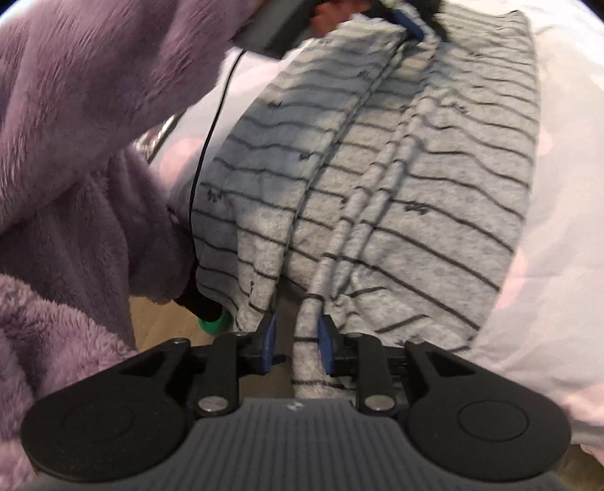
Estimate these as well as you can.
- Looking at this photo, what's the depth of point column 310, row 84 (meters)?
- Roughly 0.258 meters.
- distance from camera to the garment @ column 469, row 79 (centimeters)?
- Maybe 22.2 centimeters.
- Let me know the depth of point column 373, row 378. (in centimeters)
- Roughly 6.8 centimeters from the viewpoint.
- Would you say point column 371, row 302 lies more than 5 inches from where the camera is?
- Yes
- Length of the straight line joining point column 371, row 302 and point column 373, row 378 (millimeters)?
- Close to 118 millimeters.
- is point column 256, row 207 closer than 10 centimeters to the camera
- No
